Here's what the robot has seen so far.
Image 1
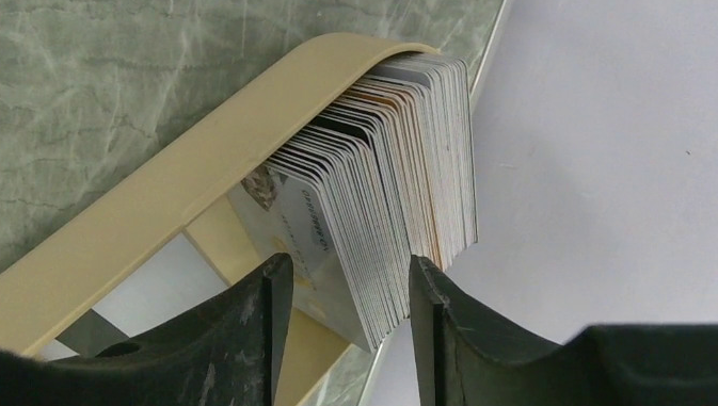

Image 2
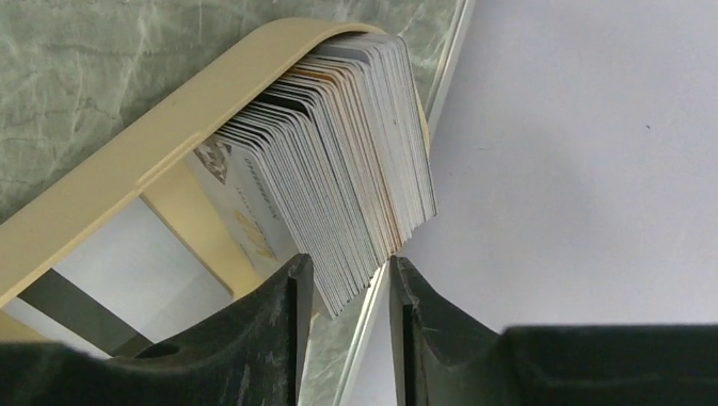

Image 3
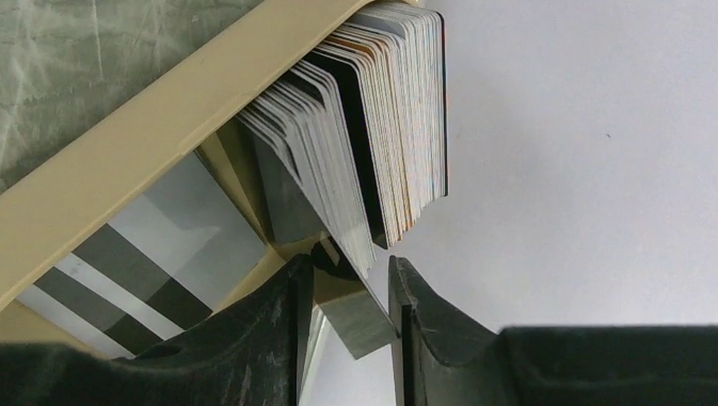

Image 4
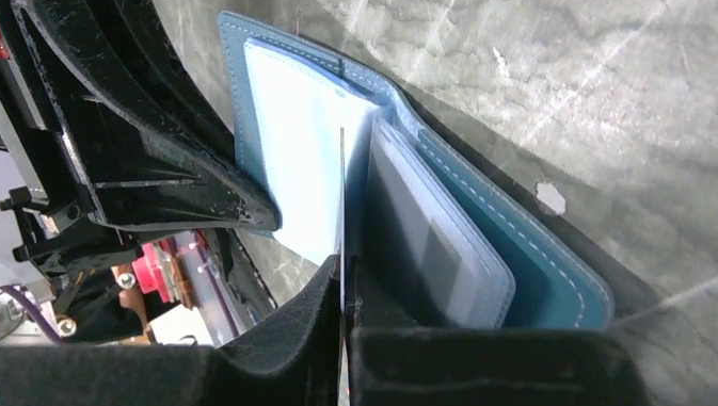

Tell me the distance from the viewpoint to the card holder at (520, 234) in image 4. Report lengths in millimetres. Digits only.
100

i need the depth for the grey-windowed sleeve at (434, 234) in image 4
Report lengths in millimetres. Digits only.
116

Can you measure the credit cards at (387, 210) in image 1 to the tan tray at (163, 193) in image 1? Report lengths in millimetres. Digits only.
64

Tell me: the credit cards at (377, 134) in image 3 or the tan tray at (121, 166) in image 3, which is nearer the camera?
tan tray

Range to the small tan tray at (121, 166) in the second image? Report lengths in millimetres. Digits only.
135

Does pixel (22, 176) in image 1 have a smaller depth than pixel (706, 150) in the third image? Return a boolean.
True

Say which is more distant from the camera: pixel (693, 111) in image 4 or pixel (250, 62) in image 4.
pixel (250, 62) in image 4

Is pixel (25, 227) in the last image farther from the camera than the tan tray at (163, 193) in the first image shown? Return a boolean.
True

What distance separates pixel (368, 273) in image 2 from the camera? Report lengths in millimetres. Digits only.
184

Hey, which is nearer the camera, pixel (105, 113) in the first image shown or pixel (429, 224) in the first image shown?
pixel (105, 113) in the first image shown

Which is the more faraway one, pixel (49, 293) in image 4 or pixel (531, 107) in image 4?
pixel (49, 293) in image 4

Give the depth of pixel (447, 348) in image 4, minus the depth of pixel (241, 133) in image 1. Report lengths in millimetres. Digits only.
-95

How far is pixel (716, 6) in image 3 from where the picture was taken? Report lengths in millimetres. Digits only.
206

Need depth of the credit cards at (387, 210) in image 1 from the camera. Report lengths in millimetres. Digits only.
143

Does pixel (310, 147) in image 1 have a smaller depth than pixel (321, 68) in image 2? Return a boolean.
True

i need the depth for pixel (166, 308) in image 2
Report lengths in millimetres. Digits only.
190

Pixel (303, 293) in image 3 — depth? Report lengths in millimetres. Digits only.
127

